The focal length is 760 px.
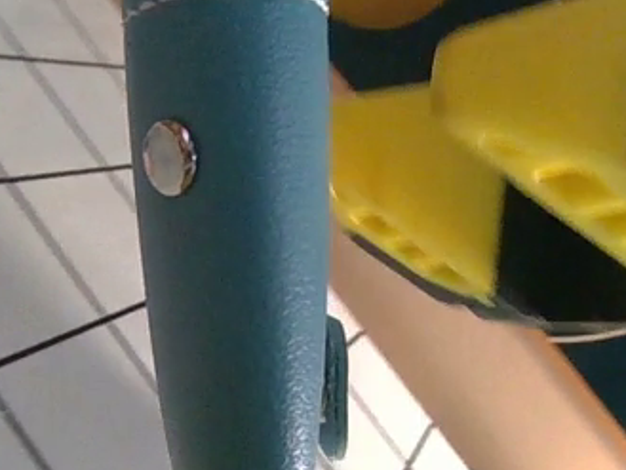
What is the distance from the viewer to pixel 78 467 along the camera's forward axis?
1.073 ft

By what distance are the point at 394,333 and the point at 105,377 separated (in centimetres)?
38.8

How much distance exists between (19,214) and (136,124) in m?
0.373

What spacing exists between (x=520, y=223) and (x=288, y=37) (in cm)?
14.8

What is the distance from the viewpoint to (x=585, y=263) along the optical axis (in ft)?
0.659

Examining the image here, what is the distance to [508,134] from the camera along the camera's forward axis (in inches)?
5.09

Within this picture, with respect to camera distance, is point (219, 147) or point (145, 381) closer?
point (219, 147)

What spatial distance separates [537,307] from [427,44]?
0.521 m

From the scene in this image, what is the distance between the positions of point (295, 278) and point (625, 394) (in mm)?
671

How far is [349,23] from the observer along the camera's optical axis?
2.321 ft

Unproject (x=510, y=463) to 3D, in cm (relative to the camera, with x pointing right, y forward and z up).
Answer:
(18.2, 70.2, -21.1)

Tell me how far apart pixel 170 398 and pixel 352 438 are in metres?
0.487

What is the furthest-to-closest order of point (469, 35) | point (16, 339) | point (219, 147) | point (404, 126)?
point (16, 339) > point (404, 126) > point (469, 35) > point (219, 147)

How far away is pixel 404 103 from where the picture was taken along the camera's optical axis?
18.9 cm

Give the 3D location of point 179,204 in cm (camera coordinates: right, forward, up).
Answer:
(-1.2, 6.6, 0.3)

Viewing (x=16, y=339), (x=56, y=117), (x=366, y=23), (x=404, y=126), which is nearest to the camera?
(x=404, y=126)

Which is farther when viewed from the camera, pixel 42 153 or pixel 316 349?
pixel 42 153

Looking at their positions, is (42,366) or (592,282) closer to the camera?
(592,282)

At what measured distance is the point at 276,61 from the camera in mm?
65

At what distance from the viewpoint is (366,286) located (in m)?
0.723

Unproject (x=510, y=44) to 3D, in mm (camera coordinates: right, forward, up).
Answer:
(32, 132, 31)

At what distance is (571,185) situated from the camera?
13.9 cm

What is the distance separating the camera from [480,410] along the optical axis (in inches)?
27.74
